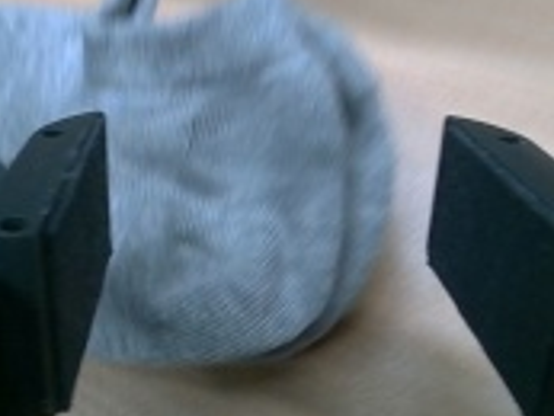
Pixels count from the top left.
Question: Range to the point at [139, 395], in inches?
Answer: Roughly 5.2 inches from the viewpoint.

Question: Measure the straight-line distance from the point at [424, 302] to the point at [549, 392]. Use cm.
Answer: roughly 5.3 centimeters

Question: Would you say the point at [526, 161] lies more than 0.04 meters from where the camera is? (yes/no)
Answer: yes

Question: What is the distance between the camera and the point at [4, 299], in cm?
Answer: Looks like 7.0 centimeters.

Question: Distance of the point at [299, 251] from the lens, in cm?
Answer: Roughly 12.0 centimeters.

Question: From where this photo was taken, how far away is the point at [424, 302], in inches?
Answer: Roughly 5.2 inches.

